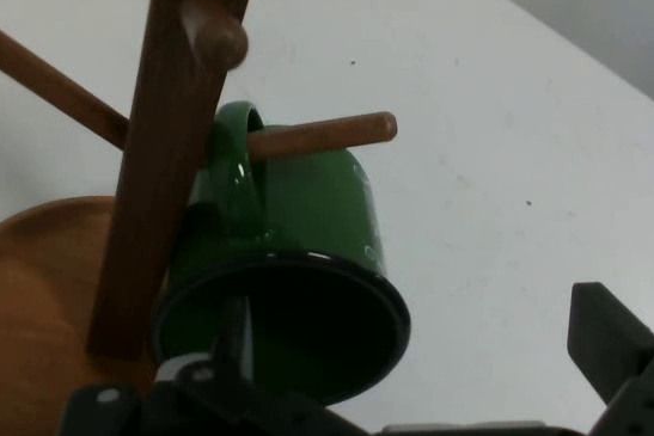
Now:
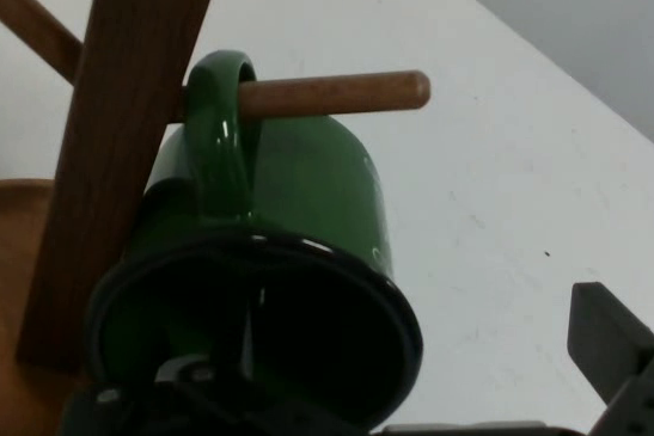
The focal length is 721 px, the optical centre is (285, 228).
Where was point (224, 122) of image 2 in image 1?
[239, 165]
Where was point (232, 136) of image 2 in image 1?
[247, 175]
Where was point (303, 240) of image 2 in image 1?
[307, 253]
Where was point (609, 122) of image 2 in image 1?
[585, 70]
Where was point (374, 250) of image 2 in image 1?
[366, 247]
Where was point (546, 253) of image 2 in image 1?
[529, 203]
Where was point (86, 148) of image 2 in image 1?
[135, 195]
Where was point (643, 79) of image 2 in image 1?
[625, 9]
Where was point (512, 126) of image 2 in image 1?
[493, 86]
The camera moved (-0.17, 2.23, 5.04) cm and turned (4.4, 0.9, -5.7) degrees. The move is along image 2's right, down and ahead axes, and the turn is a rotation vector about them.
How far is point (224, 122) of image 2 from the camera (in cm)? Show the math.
Same point in image 1: (239, 165)
Lens distortion: small
Without the rotation = (239, 165) rotated by (-4.4, -0.9, 5.7) degrees = (232, 216)
Shift in y = 216 - 122 = 94 px
Pixels from centre = 216 - 228 = -12 px
Depth = (focal length * move down - pixels from centre * move ahead) / shift = (721 * 2.23 - (-12) * 5.04) / 94 = (1607.83 - (-60.48)) / 94 = 1668.31 / 94 = 17.7 cm
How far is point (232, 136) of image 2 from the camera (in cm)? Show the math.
Same point in image 1: (247, 175)
Lens distortion: small
Without the rotation = (247, 175) rotated by (-4.4, -0.9, 5.7) degrees = (238, 226)
Shift in y = 226 - 136 = 90 px
Pixels from centre = 226 - 228 = -2 px
Depth = (focal length * move down - pixels from centre * move ahead) / shift = (721 * 2.23 - (-2) * 5.04) / 90 = (1607.83 - (-10.08)) / 90 = 1617.91 / 90 = 18.0 cm
